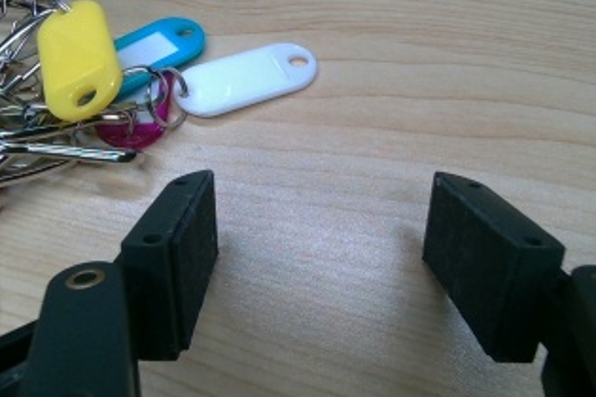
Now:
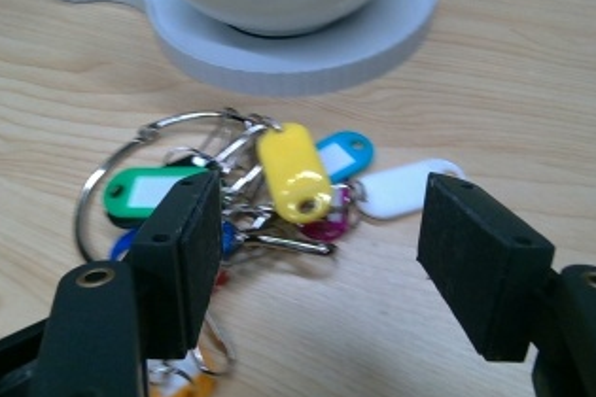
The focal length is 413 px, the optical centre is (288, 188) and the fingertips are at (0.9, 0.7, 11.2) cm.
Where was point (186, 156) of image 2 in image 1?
out of view
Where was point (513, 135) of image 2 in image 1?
[377, 13]
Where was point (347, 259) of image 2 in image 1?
[160, 169]
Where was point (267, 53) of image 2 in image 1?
out of view
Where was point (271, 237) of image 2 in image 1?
[47, 145]
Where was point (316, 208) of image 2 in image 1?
[96, 99]
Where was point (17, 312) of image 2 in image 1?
out of view
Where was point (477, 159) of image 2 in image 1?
[333, 42]
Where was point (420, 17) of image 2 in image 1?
out of view
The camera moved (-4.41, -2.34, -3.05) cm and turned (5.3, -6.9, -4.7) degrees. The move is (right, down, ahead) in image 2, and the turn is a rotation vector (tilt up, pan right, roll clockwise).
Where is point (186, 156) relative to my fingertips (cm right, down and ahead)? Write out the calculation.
Same point in image 1: out of view, so can't triangulate
Depth by eye ~ 16.8 cm
Right of the camera = (x - centre x) * depth / focal length = (186 - 288) * 16.8 / 413 = -4.1 cm
Down from the camera = (y - centre y) * depth / focal length = (156 - 188) * 16.8 / 413 = -1.3 cm
Offset = (right, down, depth) - fingertips = (-4.1, -1.3, 16.8) - (0.9, 0.7, 11.2) = (-5.0, -2.0, 5.6) cm
Between the fingers? no
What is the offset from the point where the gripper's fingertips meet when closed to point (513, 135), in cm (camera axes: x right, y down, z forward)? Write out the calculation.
Same point in image 1: (377, 13)
Lens distortion: small
Without the rotation = (377, 13) rotated by (-5.3, 6.9, 4.7) degrees = (439, 61)
Disparity in x = 439 - 513 = -74 px
Pixels from centre = 439 - 288 = 151 px
Depth = (focal length * move right - pixels from centre * move ahead) / disparity = (413 * (-4.41) - 151 * (-3.05)) / (-74) = (-1821.33 - (-460.55)) / (-74) = -1360.78 / (-74) = 18.4 cm
Right of the camera = (x - centre x) * depth / focal length = (513 - 288) * 18.4 / 413 = 10.0 cm
Down from the camera = (y - centre y) * depth / focal length = (135 - 188) * 18.4 / 413 = -2.4 cm
Offset = (right, down, depth) - fingertips = (10.0, -2.4, 18.4) - (0.9, 0.7, 11.2) = (9.1, -3.1, 7.2) cm
Between the fingers? no
